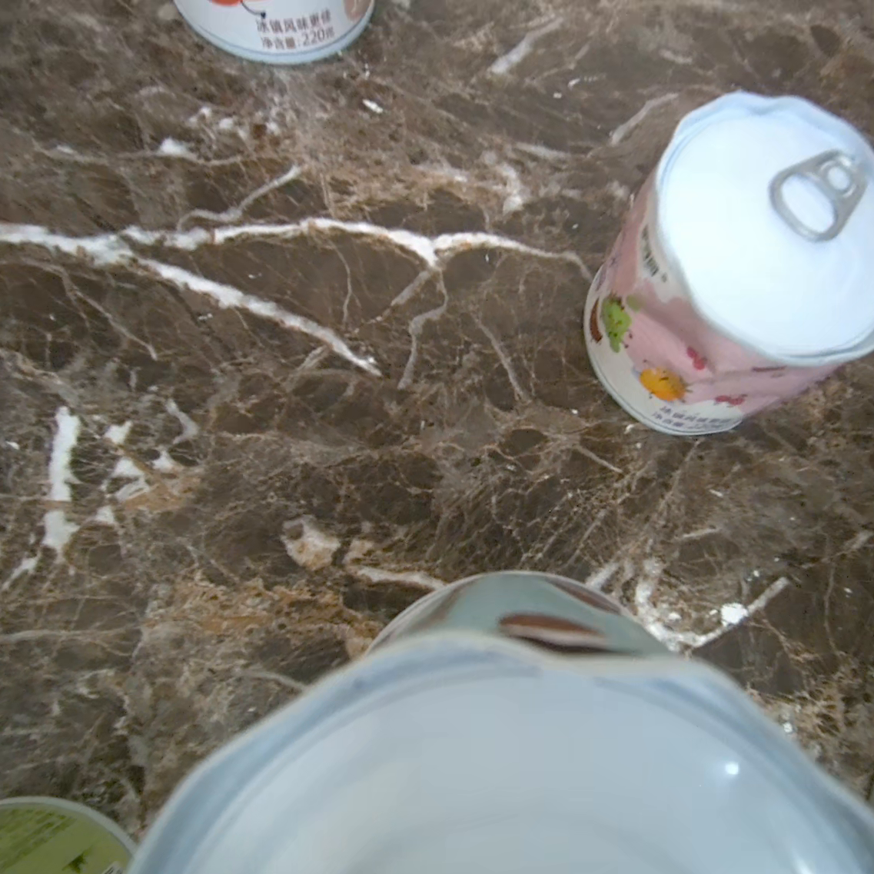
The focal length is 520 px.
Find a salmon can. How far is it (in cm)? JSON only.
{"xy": [286, 36], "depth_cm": 18.0}
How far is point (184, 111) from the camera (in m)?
0.178
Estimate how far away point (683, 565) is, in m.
0.175
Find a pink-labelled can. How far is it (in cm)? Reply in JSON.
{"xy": [758, 280], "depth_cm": 13.0}
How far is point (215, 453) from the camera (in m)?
0.157
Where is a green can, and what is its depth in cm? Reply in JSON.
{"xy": [24, 859], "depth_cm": 11.0}
